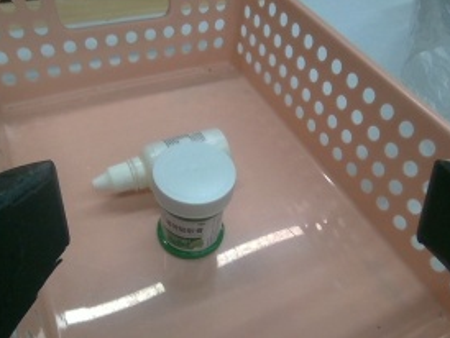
Wider than 2in? I mean the white-lidded jar at [194, 173]. no
Estimate the camera's range to the white bottle at [127, 176]. Answer in inches. 8.2in
How long is the white-lidded jar at [194, 173], measured along its longest visible side in inches? 2.5in
What's the camera's distance to the white-lidded jar at [194, 173] in inches? 6.8in
